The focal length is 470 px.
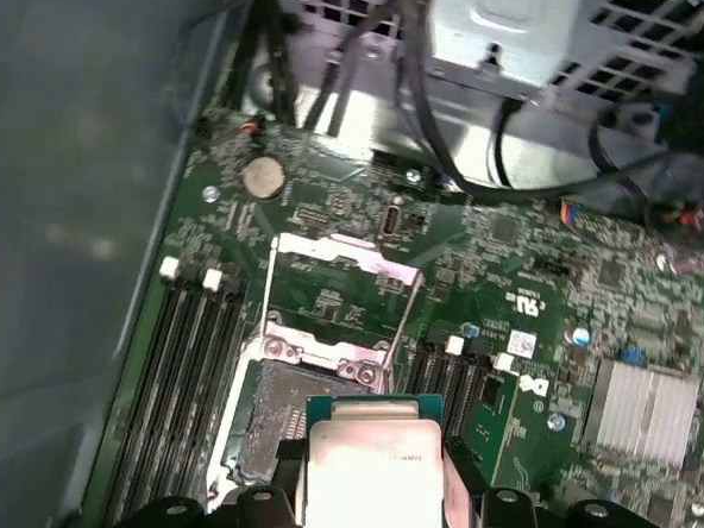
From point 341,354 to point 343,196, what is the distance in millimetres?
78

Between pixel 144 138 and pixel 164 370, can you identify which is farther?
pixel 164 370

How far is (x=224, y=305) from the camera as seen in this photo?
228 millimetres

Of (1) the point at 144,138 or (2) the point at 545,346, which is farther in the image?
(2) the point at 545,346

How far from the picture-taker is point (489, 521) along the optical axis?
0.096 m

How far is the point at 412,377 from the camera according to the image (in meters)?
0.228

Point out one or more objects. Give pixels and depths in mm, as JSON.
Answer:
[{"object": "cpu cover", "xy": [345, 252], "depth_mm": 234}]

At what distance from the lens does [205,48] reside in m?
0.223

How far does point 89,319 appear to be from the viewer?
0.186m

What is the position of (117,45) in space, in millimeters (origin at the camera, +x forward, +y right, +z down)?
(156, -78, -73)

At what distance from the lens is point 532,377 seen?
23.4cm

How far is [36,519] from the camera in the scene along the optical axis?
189mm

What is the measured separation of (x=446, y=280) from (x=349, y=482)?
117 mm

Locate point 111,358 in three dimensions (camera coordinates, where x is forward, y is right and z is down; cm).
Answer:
(21.5, -11.1, 4.4)

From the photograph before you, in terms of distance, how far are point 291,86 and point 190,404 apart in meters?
0.170

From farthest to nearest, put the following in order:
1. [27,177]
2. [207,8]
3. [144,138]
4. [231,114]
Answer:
[231,114], [207,8], [144,138], [27,177]

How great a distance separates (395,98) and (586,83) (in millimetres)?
98

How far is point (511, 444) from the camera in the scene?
0.231 meters
